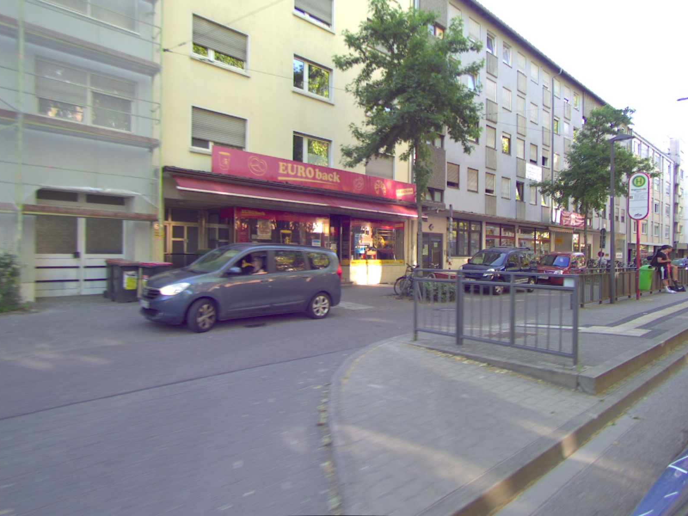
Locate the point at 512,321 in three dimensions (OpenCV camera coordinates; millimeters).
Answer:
(3421, 1235, 8700)

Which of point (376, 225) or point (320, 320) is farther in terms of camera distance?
point (376, 225)

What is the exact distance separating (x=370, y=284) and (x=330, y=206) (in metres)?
3.82

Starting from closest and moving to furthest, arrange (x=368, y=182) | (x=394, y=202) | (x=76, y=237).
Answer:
(x=76, y=237), (x=368, y=182), (x=394, y=202)

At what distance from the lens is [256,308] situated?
341 inches

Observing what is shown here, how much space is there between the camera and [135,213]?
37.0ft

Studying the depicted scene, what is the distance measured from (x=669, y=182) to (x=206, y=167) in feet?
211

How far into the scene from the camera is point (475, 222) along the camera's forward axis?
82.4 ft

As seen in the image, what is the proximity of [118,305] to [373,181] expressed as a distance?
1075cm

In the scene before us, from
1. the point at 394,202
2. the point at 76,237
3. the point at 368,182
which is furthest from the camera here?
the point at 394,202

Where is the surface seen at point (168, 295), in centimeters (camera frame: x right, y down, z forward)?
(-319, 65, 773)

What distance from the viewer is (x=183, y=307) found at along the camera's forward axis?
7.73 metres

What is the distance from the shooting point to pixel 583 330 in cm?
701

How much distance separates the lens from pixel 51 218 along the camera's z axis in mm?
11385

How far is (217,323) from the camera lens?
865 centimetres

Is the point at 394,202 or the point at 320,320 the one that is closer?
the point at 320,320

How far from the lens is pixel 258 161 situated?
549 inches

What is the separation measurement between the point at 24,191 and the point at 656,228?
6240 cm

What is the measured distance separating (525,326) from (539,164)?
25836 mm

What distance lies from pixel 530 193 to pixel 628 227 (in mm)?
22548

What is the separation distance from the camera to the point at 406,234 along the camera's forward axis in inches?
802

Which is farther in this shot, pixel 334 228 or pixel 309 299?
pixel 334 228

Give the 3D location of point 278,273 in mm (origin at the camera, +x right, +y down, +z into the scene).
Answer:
(-1382, 315, 9027)
